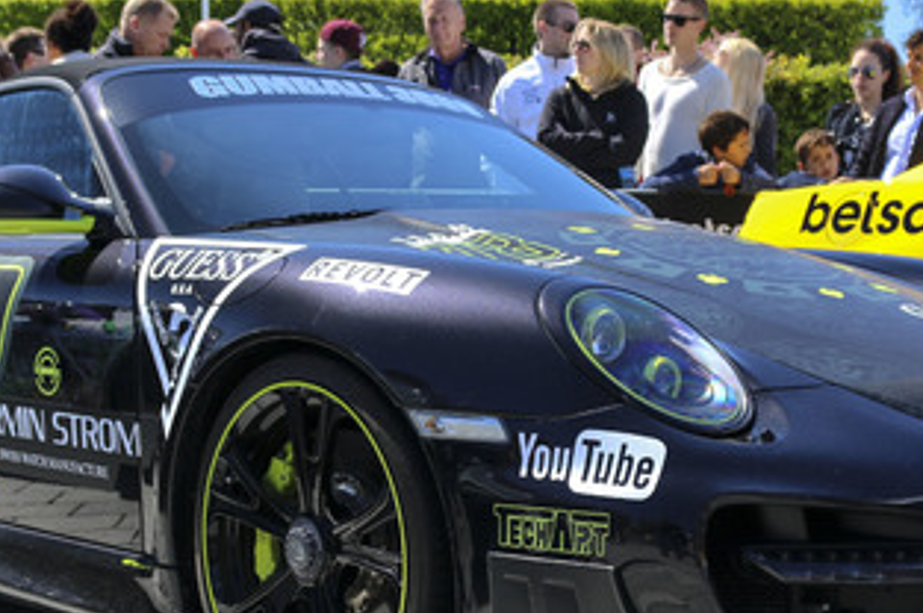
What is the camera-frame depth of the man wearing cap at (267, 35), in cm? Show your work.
Edges: (250, 0), (283, 63)
True size parallel to the image plane ~ 32.5 cm
Apparent size = sqrt((283 - 250)**2 + (63 - 0)**2) = 71 px
Focal length ~ 1830 px
Distance = focal length * true size / apparent size = 1830 * 32.5 / 71 = 837.7 cm
